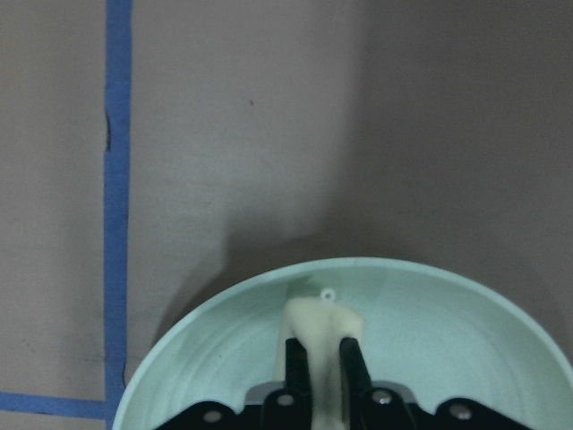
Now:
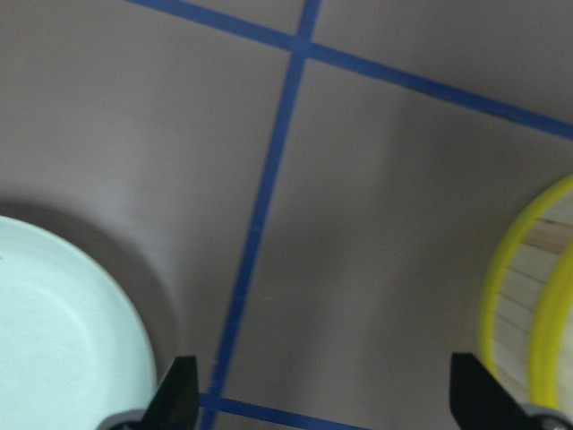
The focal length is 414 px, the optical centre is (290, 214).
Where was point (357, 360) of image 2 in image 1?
out of view
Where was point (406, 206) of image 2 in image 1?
out of view
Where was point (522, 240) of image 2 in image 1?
out of view
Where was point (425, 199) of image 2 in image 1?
out of view
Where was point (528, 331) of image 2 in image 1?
out of view
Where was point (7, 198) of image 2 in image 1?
[338, 223]
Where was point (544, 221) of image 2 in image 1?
out of view
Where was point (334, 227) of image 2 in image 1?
out of view
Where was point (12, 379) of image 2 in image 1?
out of view
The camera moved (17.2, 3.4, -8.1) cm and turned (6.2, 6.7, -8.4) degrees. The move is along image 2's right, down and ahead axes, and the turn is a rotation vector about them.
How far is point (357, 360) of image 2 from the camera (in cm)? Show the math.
In image 1: out of view, so can't triangulate
Depth ≈ 28.5 cm
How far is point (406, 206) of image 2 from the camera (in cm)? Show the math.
In image 1: out of view, so can't triangulate
Depth ≈ 27.4 cm
